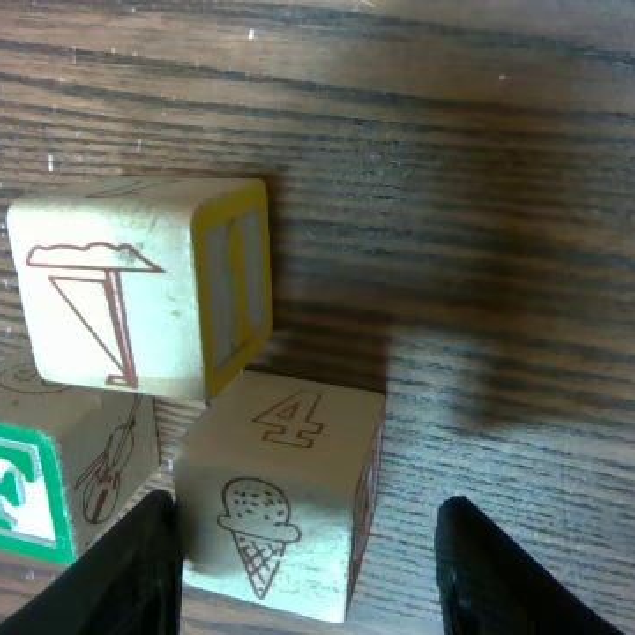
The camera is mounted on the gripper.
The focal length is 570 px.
> how far left right up down to get on the green-faced cube located at [41, 447]
Use cm.
Left: 4.8 centimetres and up: 1.0 centimetres
> What's the along-axis gap between the gripper tips and the green-faced cube located at [41, 447] in cm?
Approx. 0.7 centimetres
